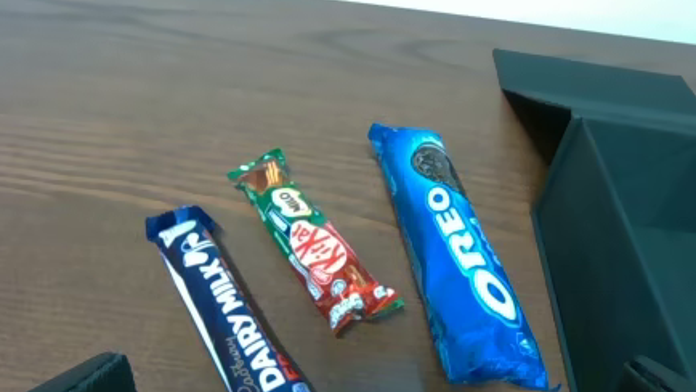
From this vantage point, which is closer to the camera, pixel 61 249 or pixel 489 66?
pixel 61 249

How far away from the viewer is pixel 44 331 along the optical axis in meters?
0.256

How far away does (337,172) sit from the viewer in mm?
363

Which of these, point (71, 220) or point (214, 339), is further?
point (71, 220)

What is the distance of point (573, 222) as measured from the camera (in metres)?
0.286

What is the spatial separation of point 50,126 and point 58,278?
0.143 m

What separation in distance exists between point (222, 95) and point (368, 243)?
18.9 centimetres

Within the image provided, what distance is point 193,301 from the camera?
0.253m

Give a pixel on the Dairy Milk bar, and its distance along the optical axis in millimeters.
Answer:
[238,330], 235 millimeters

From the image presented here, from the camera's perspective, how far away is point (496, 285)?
0.829 feet

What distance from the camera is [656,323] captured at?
0.638 feet

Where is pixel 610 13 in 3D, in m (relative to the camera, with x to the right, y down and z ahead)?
(0.303, -0.210, 0.587)

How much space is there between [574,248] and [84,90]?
37.0 cm

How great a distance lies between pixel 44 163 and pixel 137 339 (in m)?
0.157

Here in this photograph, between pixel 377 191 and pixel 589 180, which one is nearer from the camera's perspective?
pixel 589 180

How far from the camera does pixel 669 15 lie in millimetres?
583

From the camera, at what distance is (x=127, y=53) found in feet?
1.492

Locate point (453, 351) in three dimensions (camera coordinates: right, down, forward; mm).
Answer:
(48, 71, 236)
